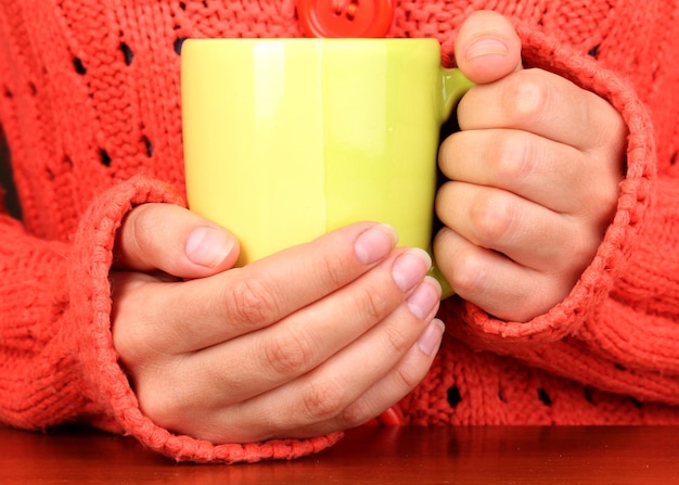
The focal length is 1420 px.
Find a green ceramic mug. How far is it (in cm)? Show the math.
Position in the image: (314, 135)
Edges: (183, 141), (439, 128)
Size in pixels = √((439 − 183)² + (141 − 128)²) = 256 px
Actual size ≈ 8.5 cm
Depth = focal length × actual size ÷ size in pixels = 1420 × 8.5 ÷ 256 = 47.1 cm
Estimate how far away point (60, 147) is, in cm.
65.1
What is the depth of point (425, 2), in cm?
58.1
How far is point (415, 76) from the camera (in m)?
0.47
